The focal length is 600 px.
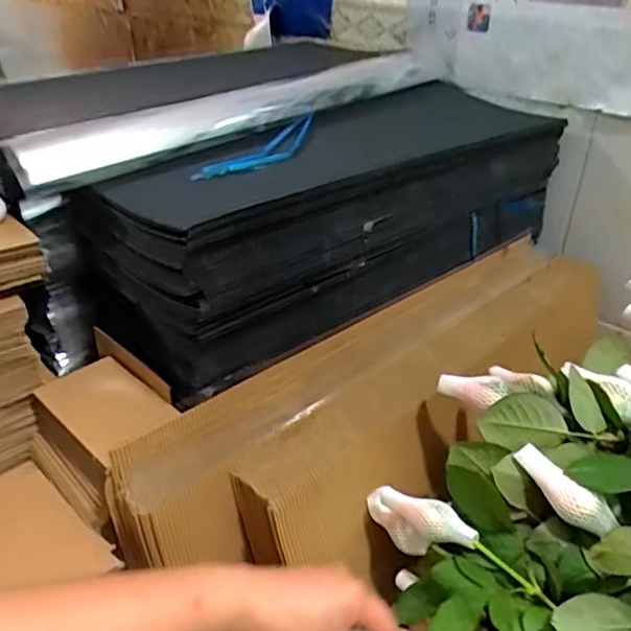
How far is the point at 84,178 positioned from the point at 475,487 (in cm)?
42.7

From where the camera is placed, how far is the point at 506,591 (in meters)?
0.427

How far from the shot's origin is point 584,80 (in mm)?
751

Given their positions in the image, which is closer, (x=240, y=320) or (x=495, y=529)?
(x=495, y=529)

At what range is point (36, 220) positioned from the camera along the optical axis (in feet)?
2.017

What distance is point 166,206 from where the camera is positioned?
61.6 cm

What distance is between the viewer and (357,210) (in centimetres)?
56.4

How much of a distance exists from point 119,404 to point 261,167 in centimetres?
27.9

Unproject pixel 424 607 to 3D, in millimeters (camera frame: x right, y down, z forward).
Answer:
(87, 233, 474)

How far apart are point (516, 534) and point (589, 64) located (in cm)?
57.9

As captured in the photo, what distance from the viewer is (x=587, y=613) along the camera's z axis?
1.327 feet

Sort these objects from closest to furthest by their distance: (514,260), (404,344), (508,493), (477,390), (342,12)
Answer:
1. (508,493)
2. (477,390)
3. (404,344)
4. (514,260)
5. (342,12)

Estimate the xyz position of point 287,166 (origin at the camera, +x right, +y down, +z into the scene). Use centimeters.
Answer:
(-3.0, -16.0, 63.8)

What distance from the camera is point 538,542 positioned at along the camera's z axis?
1.480ft

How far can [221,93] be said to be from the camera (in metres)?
0.646

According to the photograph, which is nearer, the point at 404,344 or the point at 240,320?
the point at 240,320

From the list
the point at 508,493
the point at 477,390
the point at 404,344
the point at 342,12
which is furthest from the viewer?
the point at 342,12

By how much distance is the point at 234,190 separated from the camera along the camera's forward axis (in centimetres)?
62.1

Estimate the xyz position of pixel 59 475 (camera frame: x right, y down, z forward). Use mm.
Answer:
(-234, 146, 542)

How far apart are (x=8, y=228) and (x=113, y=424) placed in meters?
0.218

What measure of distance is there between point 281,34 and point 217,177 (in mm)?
672

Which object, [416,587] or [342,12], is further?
[342,12]

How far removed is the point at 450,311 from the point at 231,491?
325 mm
